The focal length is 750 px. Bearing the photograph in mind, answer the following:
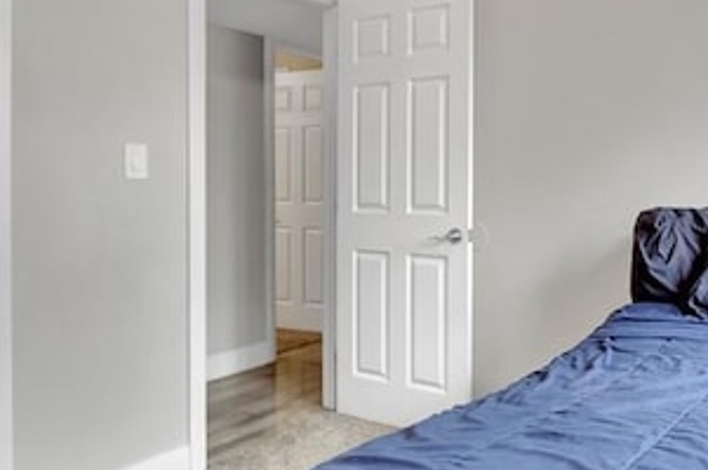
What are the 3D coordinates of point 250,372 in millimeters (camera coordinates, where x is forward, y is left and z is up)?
(4547, 561, -784)

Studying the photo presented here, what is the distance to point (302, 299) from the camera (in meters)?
5.84

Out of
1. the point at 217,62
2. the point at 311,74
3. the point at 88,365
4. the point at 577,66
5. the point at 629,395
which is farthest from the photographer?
the point at 311,74

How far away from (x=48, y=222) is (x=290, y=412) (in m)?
1.62

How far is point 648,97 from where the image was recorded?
112 inches

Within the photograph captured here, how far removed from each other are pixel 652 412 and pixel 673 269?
128 centimetres

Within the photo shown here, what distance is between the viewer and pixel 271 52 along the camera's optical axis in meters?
4.78

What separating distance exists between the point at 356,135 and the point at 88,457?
1661 millimetres

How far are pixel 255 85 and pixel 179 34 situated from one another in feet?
6.53

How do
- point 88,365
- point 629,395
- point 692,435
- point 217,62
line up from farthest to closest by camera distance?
1. point 217,62
2. point 88,365
3. point 629,395
4. point 692,435

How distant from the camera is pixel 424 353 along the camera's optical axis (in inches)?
129

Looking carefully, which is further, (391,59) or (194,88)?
(391,59)

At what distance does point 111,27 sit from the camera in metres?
2.55

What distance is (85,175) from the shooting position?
250cm

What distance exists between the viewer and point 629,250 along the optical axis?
290 centimetres

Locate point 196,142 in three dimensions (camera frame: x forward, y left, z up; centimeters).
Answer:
(283, 54, 34)

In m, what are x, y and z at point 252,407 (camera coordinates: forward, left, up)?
(3.77, 0.45, -0.82)

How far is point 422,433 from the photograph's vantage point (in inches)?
45.3

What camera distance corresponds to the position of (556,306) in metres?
3.11

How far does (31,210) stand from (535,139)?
6.17ft

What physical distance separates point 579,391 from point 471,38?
206 cm

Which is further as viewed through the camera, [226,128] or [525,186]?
[226,128]
